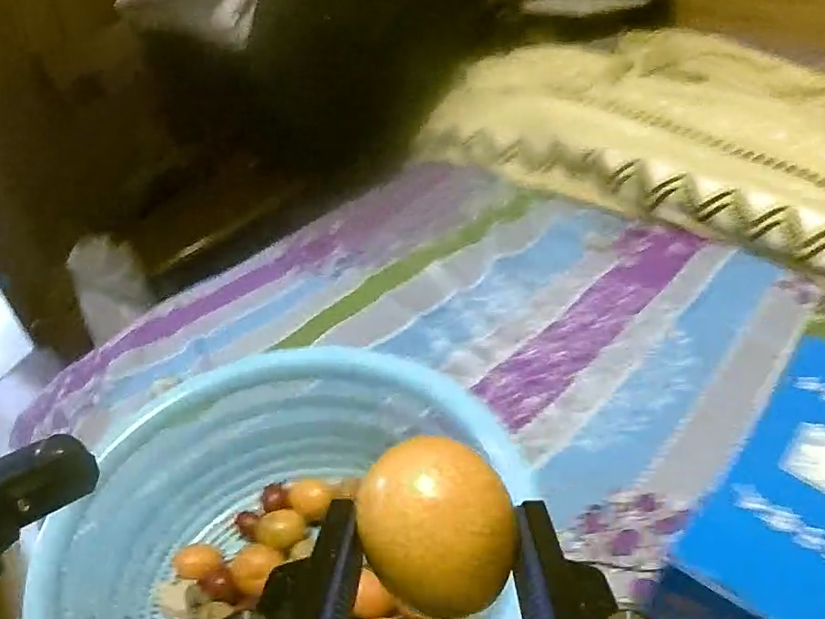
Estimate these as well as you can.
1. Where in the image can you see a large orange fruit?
<437, 526>
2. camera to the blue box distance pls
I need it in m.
0.181 m
